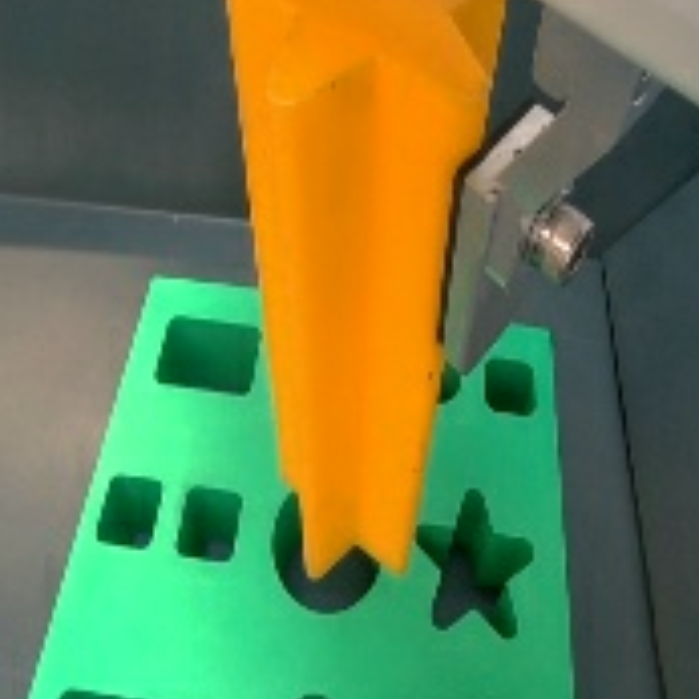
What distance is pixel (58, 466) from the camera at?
about 14.5 inches
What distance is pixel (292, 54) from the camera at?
about 4.5 inches
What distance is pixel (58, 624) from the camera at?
about 10.9 inches
